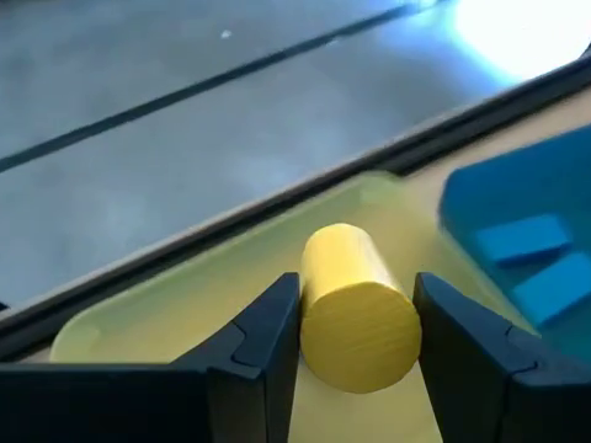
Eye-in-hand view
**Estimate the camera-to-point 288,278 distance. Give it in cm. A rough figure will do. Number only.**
10

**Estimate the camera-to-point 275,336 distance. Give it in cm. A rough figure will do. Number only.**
7

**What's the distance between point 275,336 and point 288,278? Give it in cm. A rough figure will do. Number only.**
3

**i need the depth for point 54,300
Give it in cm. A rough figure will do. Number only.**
25

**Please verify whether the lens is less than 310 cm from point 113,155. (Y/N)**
Y

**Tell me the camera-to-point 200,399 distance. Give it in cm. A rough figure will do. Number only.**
4

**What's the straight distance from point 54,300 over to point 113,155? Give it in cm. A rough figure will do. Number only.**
136

